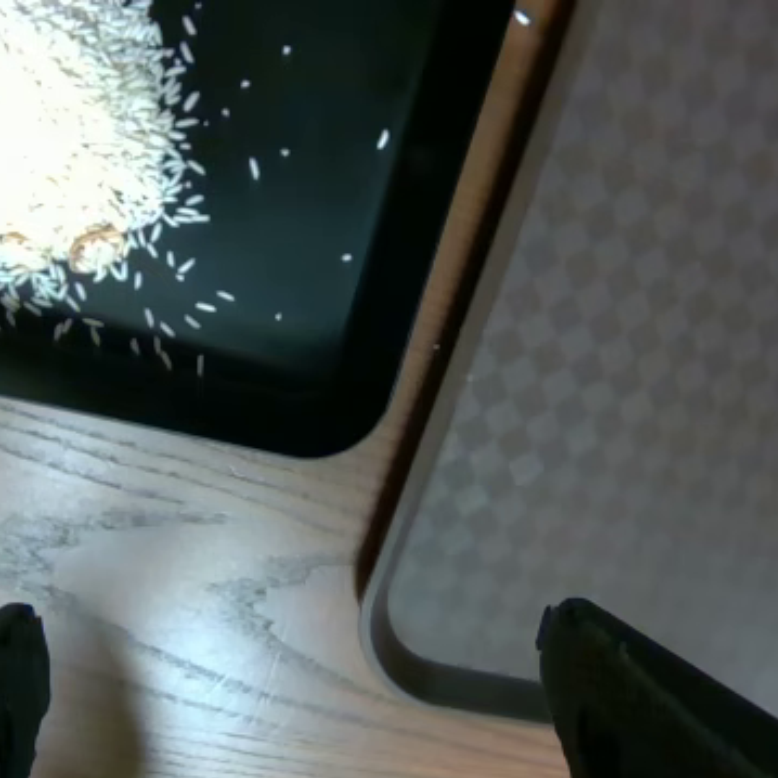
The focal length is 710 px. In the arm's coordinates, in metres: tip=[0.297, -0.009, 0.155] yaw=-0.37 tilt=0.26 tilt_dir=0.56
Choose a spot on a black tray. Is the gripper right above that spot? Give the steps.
Black tray: at (386, 66)
Spot straight below the gripper: (215, 375)
Error right in the image ~ 0.057 m
Error up in the image ~ 0.104 m
Image right, in the arm's axes = (cos(yaw), sin(yaw)) = (cos(-0.37), sin(-0.37)) = (0.932, -0.362)
Image up, in the arm's axes = (-sin(yaw), cos(yaw)) = (0.362, 0.932)
Move = error right * image right + error up * image up = 0.057 * (0.932, -0.362) + 0.104 * (0.362, 0.932) = (0.091, 0.076) m
Target = tip + move = (0.297, -0.009) + (0.091, 0.076) = (0.388, 0.067) m
Distance to move = sqrt(0.091**2 + 0.076**2) = 0.119 m
Lined up (within 0.02 m)? 0.119 >= 0.02, so no
